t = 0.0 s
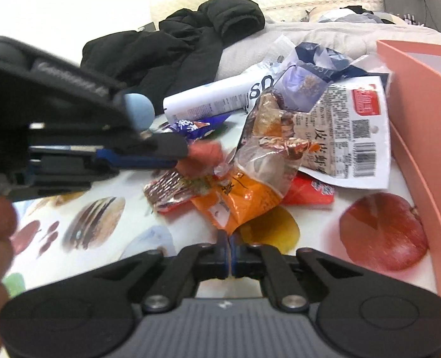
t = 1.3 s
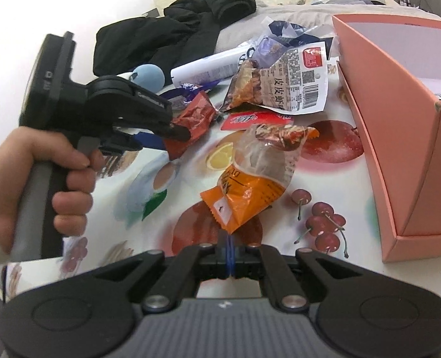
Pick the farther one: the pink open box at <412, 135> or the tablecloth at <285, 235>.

tablecloth

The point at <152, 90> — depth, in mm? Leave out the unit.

406

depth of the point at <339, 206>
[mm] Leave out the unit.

177

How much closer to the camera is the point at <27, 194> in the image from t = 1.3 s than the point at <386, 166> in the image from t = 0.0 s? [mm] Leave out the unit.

31

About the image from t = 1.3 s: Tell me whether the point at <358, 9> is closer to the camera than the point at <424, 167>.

no

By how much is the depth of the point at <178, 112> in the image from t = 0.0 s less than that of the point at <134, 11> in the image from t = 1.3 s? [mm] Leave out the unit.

1263

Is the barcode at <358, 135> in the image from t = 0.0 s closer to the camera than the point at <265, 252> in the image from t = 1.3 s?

no

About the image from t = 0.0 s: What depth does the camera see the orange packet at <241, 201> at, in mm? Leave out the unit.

151

